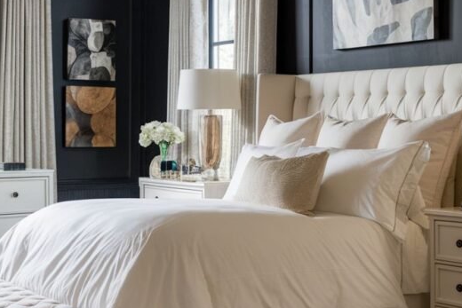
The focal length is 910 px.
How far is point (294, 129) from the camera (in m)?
5.027
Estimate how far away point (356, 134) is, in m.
4.590
